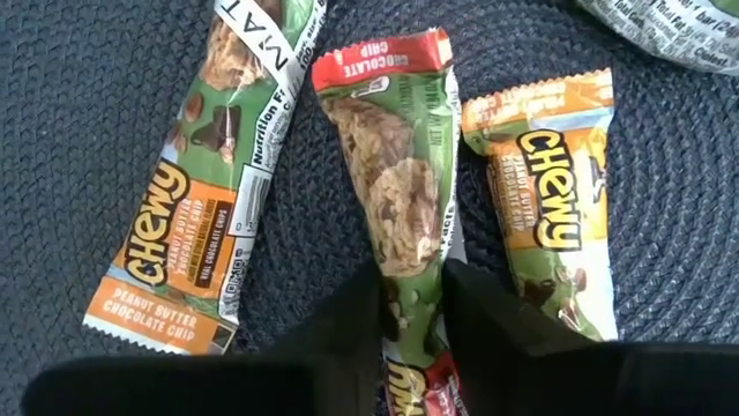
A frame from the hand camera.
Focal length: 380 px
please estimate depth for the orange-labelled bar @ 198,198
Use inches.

4.0 inches

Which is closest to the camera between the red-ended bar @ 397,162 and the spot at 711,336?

The red-ended bar @ 397,162

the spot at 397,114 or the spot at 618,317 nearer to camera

The spot at 397,114

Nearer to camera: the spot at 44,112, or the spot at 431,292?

The spot at 431,292

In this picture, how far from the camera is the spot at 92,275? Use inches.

4.6 inches

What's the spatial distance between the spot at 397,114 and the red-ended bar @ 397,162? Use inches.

0.5 inches

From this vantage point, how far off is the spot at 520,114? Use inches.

4.4 inches

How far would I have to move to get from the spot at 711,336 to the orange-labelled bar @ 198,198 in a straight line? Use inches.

6.4 inches

